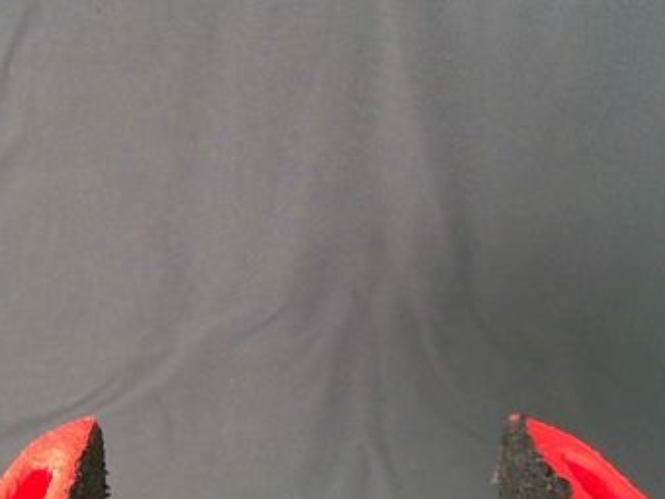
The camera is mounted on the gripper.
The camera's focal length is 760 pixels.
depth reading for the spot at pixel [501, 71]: 26.9 cm
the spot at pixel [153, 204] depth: 27.2 cm
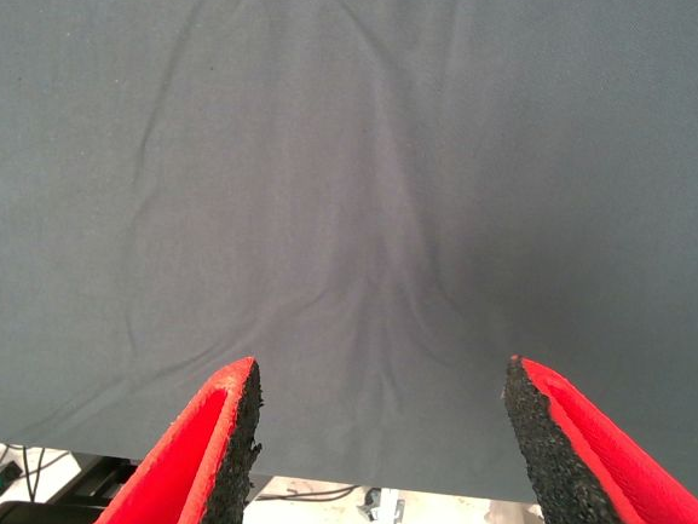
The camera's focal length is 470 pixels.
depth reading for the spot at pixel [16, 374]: 29.4 cm
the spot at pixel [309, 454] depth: 31.7 cm
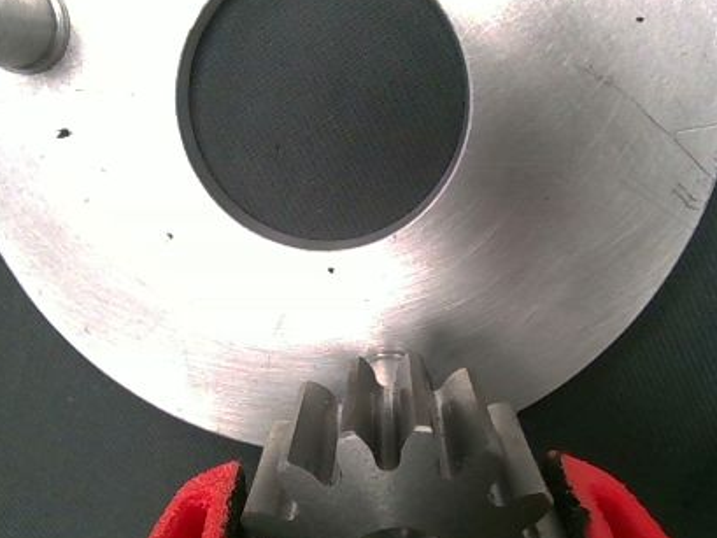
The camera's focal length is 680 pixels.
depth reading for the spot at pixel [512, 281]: 12.4 cm
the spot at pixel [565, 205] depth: 12.0 cm
